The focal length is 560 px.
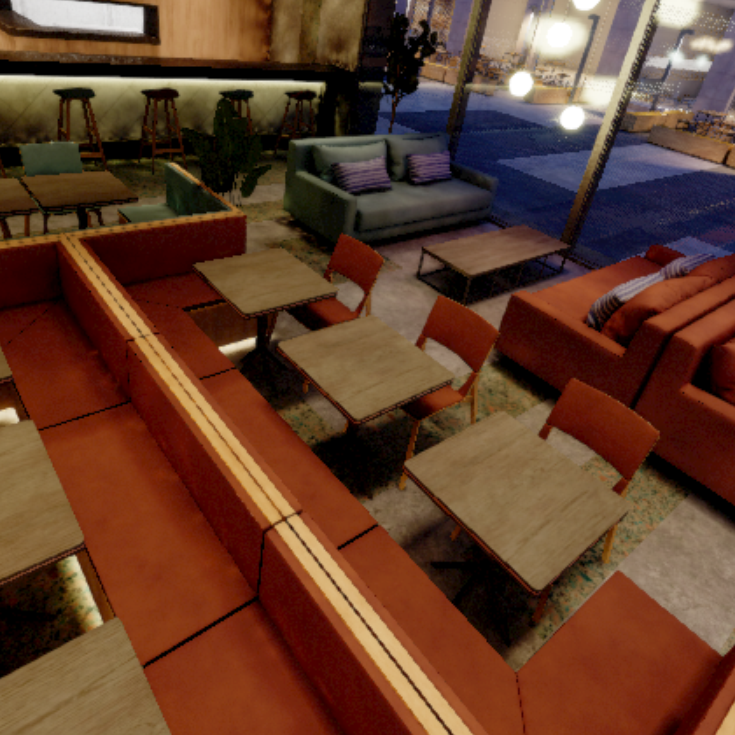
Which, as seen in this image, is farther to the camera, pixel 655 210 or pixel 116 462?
pixel 655 210

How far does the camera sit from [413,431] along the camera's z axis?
9.92 ft

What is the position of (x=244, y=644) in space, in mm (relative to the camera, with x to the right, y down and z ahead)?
(-411, 897, 1937)

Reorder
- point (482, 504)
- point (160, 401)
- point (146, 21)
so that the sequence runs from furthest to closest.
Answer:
1. point (146, 21)
2. point (160, 401)
3. point (482, 504)

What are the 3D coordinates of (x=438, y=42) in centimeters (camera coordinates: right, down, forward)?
(409, -1894, 3084)

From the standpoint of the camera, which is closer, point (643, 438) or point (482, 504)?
point (482, 504)

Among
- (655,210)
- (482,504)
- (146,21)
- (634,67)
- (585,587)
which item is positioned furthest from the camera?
(655,210)

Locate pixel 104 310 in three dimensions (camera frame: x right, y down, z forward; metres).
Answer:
(-1.31, -0.29, 2.70)

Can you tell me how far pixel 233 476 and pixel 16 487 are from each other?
0.71 meters

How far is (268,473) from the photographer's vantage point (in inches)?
81.0

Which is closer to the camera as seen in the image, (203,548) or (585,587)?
(203,548)

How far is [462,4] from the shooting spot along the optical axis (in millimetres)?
24603

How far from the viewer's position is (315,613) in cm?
172

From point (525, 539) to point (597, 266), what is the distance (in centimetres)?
481

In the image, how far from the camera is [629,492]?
347 cm

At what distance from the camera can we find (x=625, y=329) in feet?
12.2

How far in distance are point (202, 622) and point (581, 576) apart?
1884 millimetres

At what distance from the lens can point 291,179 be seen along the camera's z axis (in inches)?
223

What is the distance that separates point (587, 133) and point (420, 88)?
228 inches

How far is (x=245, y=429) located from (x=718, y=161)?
16.1 meters

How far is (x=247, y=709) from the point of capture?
5.88ft

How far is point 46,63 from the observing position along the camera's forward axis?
5416mm

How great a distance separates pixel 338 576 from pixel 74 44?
8709mm
